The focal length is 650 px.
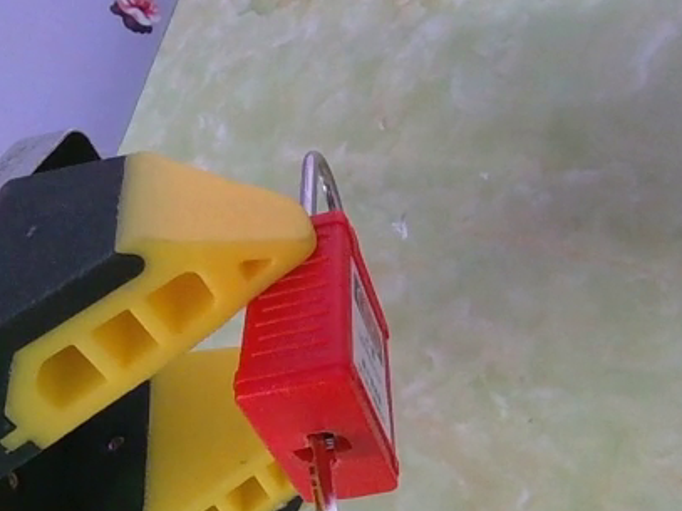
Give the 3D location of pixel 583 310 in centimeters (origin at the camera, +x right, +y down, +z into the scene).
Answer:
(9.0, 2.1, 24.0)

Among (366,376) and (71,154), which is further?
(71,154)

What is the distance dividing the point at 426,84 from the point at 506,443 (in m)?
0.177

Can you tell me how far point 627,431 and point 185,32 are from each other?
42.9cm

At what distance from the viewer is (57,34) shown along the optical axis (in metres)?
0.572

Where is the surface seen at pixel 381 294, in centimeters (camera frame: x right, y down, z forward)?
(1.9, 1.8, 30.6)

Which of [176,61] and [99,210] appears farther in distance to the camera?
[176,61]

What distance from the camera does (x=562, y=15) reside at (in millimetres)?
288

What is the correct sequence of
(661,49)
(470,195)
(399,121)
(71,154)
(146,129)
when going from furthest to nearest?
(146,129), (399,121), (470,195), (661,49), (71,154)

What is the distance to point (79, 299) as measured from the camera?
105 millimetres

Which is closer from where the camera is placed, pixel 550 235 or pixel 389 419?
pixel 389 419

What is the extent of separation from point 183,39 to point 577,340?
39.2 centimetres

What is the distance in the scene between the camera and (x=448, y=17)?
0.332 metres

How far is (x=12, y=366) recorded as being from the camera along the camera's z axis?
0.340 ft

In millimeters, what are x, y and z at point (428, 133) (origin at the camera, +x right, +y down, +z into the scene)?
(42, -58, 318)

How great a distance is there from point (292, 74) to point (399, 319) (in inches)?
7.25

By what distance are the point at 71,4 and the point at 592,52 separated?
1.540 ft

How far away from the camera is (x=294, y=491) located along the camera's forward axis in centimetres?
14.9

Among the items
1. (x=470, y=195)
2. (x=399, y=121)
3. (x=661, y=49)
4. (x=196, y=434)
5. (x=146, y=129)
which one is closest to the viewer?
(x=196, y=434)

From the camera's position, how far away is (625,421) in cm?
21.8

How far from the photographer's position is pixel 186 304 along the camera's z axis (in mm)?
119

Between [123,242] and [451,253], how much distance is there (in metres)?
0.199

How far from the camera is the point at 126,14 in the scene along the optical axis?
608 mm
